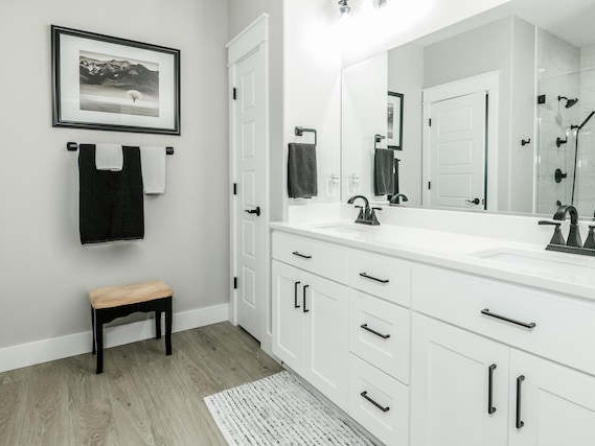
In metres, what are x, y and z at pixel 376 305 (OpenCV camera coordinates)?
(0.32, 0.33, 1.59)

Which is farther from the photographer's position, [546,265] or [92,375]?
[92,375]

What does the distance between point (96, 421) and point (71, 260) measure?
42.9 inches

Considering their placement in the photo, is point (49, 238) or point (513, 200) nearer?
point (513, 200)

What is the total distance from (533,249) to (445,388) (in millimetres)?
664

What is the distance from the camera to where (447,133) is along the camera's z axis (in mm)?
2020

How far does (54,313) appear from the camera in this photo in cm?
255

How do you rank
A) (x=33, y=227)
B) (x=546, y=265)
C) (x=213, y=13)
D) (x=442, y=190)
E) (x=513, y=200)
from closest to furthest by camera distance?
(x=546, y=265)
(x=513, y=200)
(x=442, y=190)
(x=33, y=227)
(x=213, y=13)

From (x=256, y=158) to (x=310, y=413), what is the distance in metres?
1.62

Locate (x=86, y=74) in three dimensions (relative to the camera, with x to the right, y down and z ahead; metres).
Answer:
(-1.33, -0.94, 2.53)

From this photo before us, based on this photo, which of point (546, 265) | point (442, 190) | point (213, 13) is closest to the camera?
point (546, 265)

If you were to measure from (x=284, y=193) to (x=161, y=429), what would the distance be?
4.58ft

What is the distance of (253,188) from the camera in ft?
9.11

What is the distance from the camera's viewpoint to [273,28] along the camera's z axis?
2.45 m

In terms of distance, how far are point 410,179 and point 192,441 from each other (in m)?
1.70

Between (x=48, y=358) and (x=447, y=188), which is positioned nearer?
(x=447, y=188)

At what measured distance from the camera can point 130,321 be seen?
2795 mm

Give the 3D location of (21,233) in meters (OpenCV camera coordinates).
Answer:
(-1.66, 0.06, 2.42)

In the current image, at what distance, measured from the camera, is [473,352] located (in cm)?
122

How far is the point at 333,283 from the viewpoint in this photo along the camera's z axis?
1.85 m

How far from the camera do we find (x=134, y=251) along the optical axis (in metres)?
2.78

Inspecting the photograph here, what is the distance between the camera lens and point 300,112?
2.47m

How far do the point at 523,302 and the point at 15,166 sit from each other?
268 cm
